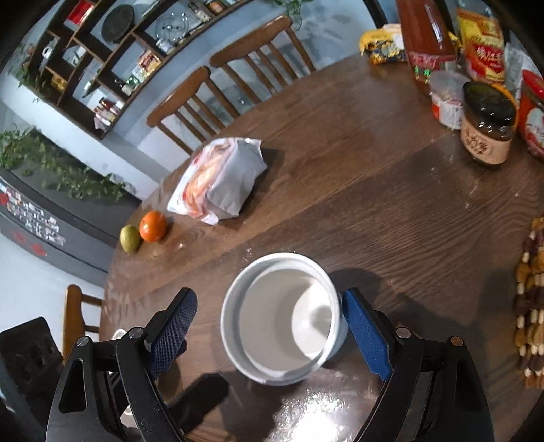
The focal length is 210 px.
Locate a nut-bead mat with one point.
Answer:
(530,306)

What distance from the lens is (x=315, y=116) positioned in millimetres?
272

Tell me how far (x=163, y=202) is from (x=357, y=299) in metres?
0.469

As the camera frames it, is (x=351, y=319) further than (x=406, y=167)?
No

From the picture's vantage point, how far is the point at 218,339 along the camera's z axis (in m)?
0.202

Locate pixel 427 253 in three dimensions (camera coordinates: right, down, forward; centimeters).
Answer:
(12.3, 1.7, 12.9)

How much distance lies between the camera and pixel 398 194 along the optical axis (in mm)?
162

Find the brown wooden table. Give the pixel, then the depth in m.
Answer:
[391,211], 0.160 m

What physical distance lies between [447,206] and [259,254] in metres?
0.192

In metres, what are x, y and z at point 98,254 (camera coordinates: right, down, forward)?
(-1.142, 0.147, 1.049)

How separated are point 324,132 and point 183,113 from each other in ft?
3.289

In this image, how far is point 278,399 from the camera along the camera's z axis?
0.460ft

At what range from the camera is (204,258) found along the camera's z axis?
270mm

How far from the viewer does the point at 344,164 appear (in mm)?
208

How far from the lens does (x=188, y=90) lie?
0.777m

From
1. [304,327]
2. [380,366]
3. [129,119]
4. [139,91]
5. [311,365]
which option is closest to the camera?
[380,366]

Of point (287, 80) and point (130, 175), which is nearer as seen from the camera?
point (287, 80)

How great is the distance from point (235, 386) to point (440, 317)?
19.2cm

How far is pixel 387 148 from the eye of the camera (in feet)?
0.607
